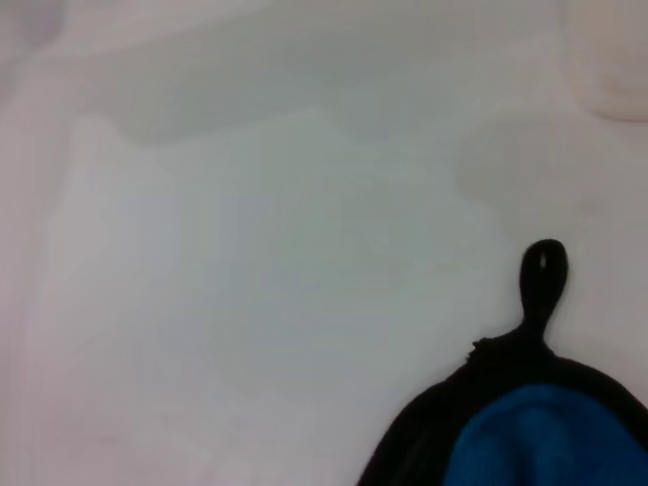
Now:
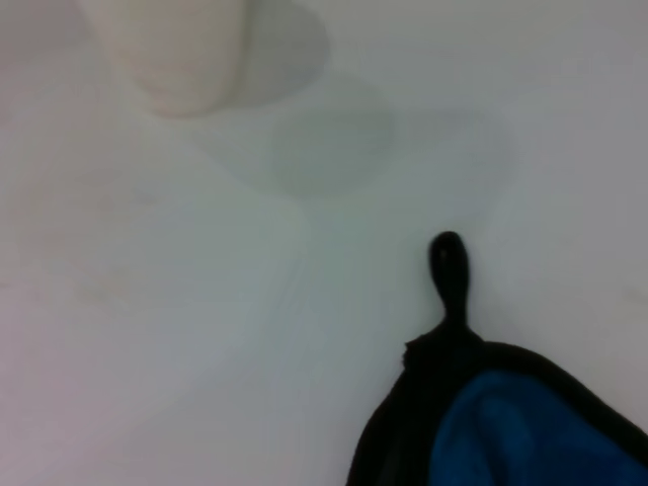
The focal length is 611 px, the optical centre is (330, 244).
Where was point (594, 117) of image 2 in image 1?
out of view
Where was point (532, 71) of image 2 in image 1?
out of view
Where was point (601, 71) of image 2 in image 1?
out of view
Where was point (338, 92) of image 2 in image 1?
out of view
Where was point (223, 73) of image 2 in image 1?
out of view
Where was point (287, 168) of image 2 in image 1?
out of view
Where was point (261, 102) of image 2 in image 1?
out of view
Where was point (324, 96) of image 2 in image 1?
out of view
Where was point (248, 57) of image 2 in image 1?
out of view
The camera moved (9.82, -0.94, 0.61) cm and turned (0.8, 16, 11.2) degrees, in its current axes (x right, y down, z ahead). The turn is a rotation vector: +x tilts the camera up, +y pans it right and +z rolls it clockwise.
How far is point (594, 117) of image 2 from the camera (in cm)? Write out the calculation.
Same point in image 1: out of view, so can't triangulate
Depth ≈ 27.0 cm
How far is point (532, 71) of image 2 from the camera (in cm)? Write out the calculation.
Same point in image 1: out of view, so can't triangulate
Depth ≈ 28.2 cm
